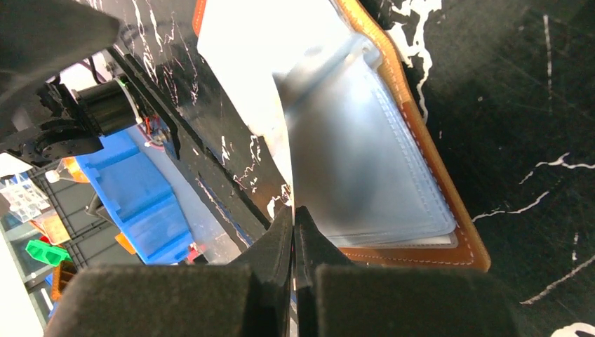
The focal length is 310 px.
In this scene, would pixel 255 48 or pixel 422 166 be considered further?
pixel 255 48

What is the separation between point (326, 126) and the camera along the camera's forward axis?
0.119 meters

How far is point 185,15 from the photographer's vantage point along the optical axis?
0.191 meters

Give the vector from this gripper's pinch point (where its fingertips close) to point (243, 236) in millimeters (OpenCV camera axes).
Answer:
(-61, 55, 200)

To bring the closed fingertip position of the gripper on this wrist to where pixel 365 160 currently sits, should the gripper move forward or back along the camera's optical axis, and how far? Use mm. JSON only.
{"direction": "back", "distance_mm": 38}

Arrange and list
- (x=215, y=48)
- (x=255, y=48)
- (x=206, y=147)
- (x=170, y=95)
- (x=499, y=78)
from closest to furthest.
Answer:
(x=499, y=78) → (x=255, y=48) → (x=215, y=48) → (x=170, y=95) → (x=206, y=147)

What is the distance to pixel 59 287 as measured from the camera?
1.787 meters

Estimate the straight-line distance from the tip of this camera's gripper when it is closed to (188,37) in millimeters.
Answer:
142

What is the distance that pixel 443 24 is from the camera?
0.080 metres

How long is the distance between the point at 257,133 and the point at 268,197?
7.7cm

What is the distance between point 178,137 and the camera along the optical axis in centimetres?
36.9

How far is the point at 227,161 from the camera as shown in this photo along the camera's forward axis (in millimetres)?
265

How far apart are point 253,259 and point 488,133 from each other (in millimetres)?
74

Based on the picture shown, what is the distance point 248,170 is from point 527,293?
18.6cm

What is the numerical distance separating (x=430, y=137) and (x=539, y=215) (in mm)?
37

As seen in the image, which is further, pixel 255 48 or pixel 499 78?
pixel 255 48

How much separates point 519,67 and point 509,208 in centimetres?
4.3

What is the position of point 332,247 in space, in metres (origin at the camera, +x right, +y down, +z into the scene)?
(0.010, 0.023, 0.092)

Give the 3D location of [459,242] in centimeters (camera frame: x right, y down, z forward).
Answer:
(5.3, 2.3, 9.9)

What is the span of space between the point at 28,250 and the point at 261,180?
260.0 cm

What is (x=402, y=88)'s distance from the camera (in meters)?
0.093

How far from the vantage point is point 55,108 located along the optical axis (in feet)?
1.091

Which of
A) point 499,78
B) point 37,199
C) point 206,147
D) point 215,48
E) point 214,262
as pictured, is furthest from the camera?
point 37,199

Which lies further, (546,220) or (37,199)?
(37,199)

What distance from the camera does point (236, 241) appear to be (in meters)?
0.386

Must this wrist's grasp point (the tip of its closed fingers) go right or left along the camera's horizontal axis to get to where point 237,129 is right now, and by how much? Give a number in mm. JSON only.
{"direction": "left", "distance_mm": 41}

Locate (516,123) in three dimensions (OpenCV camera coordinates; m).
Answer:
(0.057, -0.012, 0.079)
